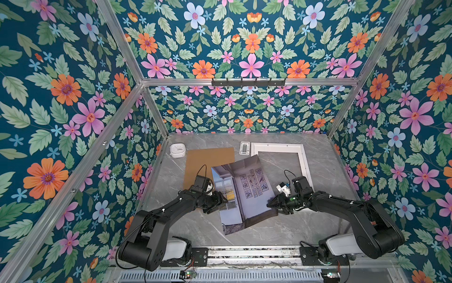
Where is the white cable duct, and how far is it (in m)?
(151, 276), 0.712 m
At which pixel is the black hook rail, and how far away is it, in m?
(227, 83), 0.929 m
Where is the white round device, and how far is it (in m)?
(177, 150), 1.087 m
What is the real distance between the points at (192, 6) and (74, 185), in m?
0.789
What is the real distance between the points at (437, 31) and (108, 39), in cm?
124.6
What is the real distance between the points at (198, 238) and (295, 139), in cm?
85.9
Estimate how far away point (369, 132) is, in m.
0.898
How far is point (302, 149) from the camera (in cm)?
111.0
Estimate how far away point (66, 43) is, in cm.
56.4
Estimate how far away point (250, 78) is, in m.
0.949
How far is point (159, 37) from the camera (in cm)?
78.3
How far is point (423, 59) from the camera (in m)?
0.637
